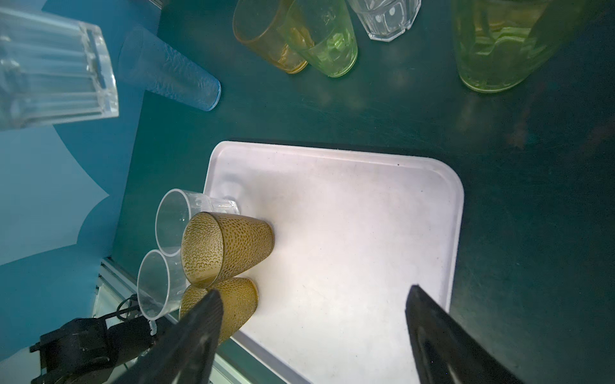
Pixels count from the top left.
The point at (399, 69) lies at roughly 25.6 centimeters from the camera.
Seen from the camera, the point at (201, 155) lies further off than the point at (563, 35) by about 30.1 centimeters.
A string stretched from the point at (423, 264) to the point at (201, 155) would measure 41.4 centimeters.
